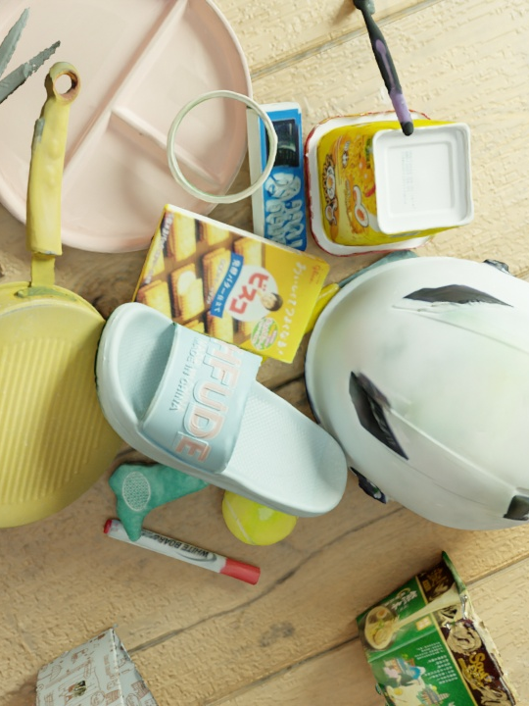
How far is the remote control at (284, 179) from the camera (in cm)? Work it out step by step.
Edge pixels: (274, 103), (279, 243)
Actual span across the line of sight ≈ 11.4 cm
Apparent span = √((279 − 274)² + (243 − 103)²) = 140 px
Focal length ≈ 900 px
Depth = focal length × actual span ÷ apparent span = 900 × 11.4 ÷ 140 = 73.3 cm
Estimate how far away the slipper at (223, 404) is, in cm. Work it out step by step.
Edge pixels: (96, 359), (347, 472)
Actual span across the line of sight ≈ 21.3 cm
Apparent span = √((347 − 96)² + (472 − 359)²) = 275 px
Depth = focal length × actual span ÷ apparent span = 900 × 21.3 ÷ 275 = 69.7 cm
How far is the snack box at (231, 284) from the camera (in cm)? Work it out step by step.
Edge pixels: (147, 253), (311, 314)
Actual span across the line of sight ≈ 14.1 cm
Apparent span = √((311 − 147)² + (314 − 253)²) = 175 px
Depth = focal length × actual span ÷ apparent span = 900 × 14.1 ÷ 175 = 72.5 cm
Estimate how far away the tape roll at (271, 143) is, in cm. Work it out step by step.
Edge pixels: (222, 90), (222, 204)
Actual span across the line of sight ≈ 8.9 cm
Apparent span = 204 − 90 = 114 px
Depth = focal length × actual span ÷ apparent span = 900 × 8.9 ÷ 114 = 70.3 cm
